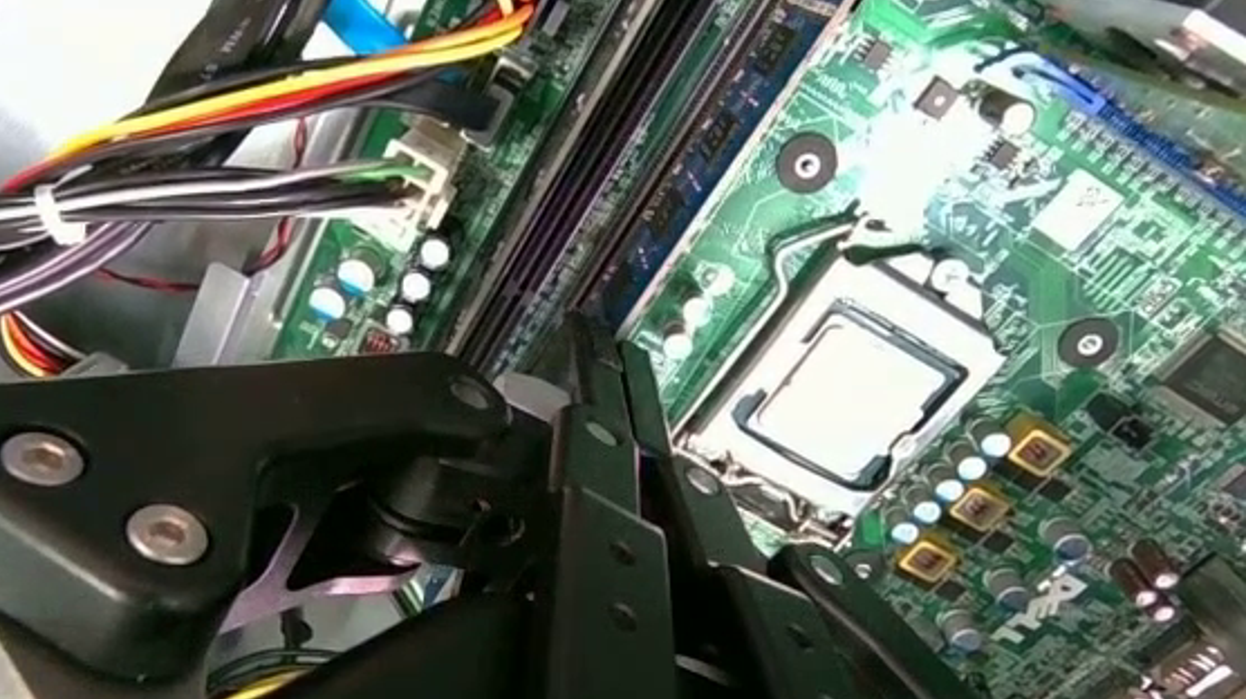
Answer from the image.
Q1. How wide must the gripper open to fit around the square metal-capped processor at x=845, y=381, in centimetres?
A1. About 5.5 cm

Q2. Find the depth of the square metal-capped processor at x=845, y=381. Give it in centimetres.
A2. About 19.5 cm

